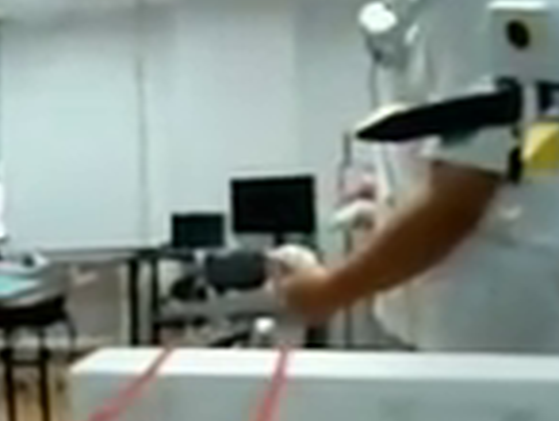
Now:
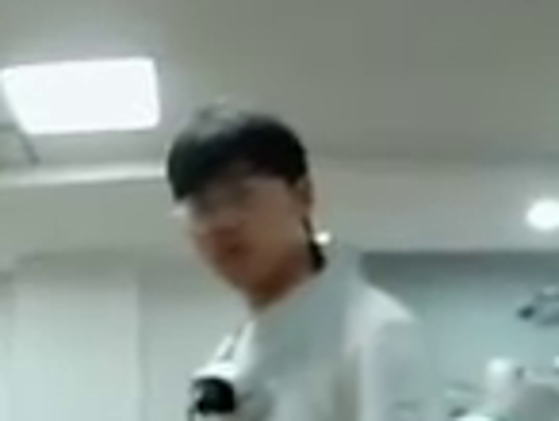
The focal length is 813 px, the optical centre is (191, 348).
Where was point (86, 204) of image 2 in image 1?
out of view
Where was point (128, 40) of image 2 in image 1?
out of view
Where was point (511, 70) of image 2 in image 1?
out of view
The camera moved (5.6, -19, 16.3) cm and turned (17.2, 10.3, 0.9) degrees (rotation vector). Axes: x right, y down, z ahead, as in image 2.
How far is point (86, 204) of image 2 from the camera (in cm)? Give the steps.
Match in image 1: out of view, so can't triangulate
Depth ≈ 431.8 cm
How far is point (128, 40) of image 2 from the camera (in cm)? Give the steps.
Match in image 1: out of view, so can't triangulate
Depth ≈ 275.6 cm
